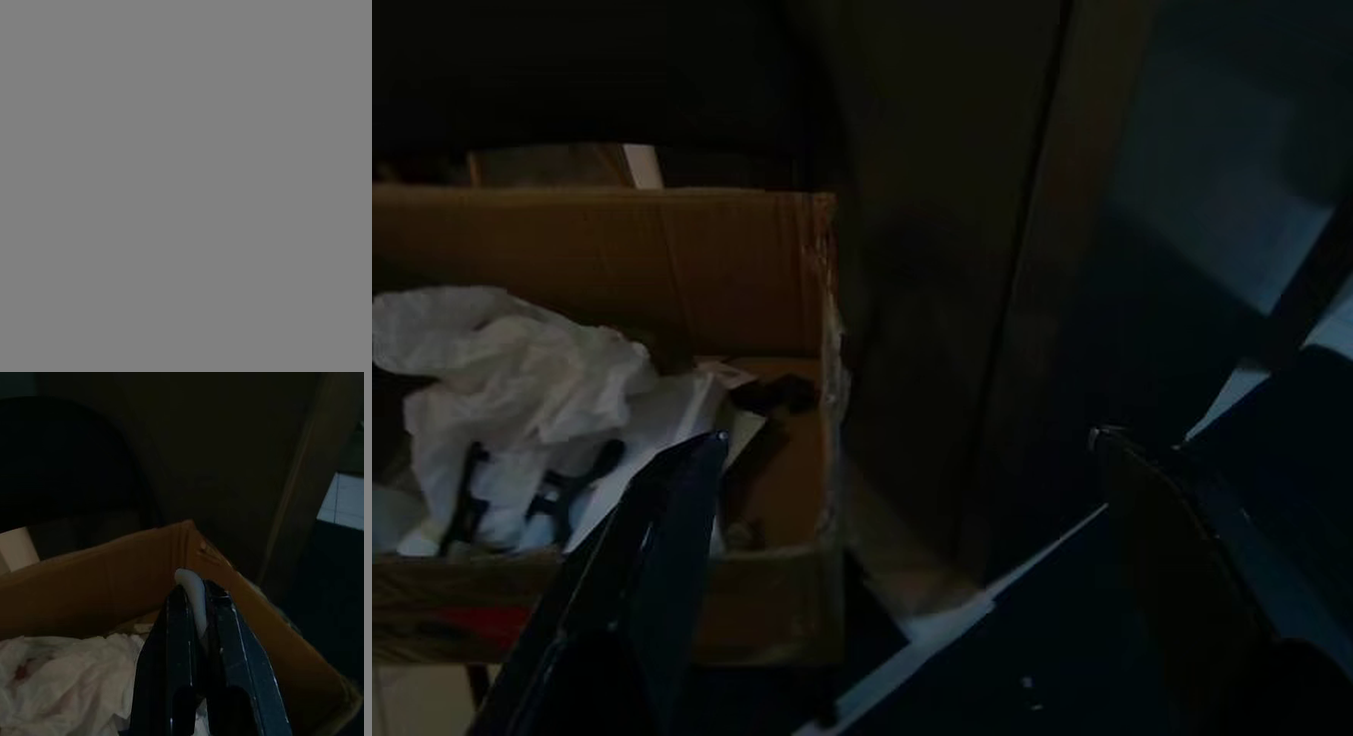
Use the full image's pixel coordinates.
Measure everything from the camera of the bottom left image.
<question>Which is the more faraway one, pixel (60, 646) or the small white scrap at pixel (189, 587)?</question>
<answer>pixel (60, 646)</answer>
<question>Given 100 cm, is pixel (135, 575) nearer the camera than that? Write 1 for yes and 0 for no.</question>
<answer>1</answer>
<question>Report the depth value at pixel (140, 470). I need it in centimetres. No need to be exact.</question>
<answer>54</answer>
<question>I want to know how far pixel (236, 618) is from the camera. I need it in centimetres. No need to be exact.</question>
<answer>8</answer>
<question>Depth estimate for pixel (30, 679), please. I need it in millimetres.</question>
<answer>317</answer>
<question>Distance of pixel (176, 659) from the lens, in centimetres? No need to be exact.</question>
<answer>7</answer>
